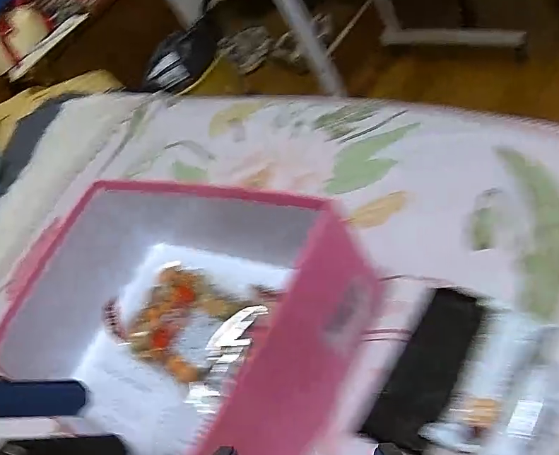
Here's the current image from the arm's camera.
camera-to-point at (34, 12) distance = 123.8cm
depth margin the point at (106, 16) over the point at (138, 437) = 81.9cm
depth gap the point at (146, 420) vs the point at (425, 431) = 12.4cm
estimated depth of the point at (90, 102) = 96.5cm
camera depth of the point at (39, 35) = 123.9cm
